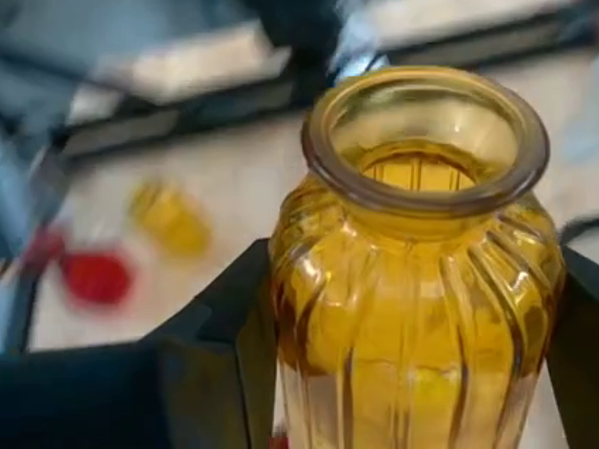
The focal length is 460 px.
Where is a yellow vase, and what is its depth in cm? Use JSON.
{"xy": [417, 259], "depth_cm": 7.1}
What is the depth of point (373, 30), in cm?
65.9
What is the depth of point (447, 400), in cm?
7.5
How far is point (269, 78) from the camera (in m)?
0.62
